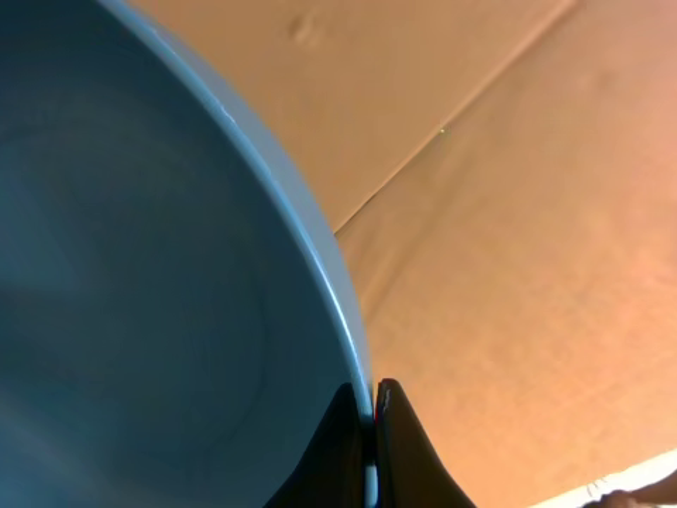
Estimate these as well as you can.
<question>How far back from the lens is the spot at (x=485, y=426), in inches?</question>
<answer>The spot at (x=485, y=426) has a depth from the camera of 18.4 in.</answer>
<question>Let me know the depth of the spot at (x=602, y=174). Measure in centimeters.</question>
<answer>The distance from the camera to the spot at (x=602, y=174) is 31.3 cm.</answer>
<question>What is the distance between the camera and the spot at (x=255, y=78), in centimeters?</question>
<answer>Measured from the camera, the spot at (x=255, y=78) is 32.6 cm away.</answer>
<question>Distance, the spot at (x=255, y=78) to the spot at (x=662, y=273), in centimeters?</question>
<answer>The real-world distance between the spot at (x=255, y=78) and the spot at (x=662, y=273) is approximately 34.0 cm.</answer>
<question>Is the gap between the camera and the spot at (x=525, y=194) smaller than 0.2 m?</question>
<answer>No.</answer>
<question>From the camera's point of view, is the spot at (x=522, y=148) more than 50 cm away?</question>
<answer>No.</answer>
